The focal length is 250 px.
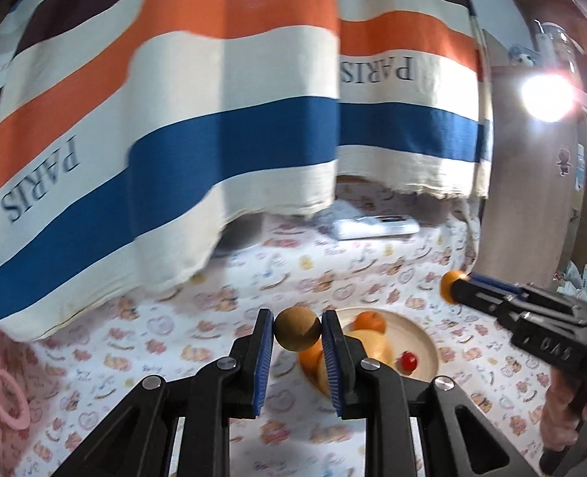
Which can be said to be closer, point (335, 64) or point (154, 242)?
point (154, 242)

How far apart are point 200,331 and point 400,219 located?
32.8cm

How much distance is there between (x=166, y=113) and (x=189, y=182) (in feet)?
0.176

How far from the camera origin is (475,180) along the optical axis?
306 millimetres

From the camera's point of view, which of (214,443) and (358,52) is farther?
(358,52)

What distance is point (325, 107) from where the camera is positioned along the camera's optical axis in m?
0.204

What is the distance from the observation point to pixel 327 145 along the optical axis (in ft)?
0.721

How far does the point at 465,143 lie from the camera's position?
0.264 m

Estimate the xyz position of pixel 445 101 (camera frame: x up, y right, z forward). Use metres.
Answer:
(0.176, 0.189, 0.235)

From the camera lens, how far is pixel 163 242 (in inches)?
6.27

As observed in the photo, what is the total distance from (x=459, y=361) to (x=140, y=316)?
44.6cm

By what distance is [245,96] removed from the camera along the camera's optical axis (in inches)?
7.81

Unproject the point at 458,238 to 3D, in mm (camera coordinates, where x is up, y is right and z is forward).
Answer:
(4, 328, 416)

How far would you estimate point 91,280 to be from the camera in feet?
0.615

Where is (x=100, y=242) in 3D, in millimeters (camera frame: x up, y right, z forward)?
(-1, -184, 185)

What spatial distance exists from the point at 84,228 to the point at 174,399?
0.696ft

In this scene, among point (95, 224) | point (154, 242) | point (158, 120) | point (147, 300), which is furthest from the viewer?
point (147, 300)

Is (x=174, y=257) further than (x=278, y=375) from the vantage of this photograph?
No

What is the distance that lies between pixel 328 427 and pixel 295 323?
195 mm

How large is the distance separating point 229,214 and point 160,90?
5.34 inches

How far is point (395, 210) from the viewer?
455 millimetres

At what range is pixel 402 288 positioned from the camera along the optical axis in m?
0.413

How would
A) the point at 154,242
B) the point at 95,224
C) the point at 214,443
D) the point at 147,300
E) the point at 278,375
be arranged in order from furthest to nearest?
the point at 278,375 → the point at 147,300 → the point at 95,224 → the point at 154,242 → the point at 214,443
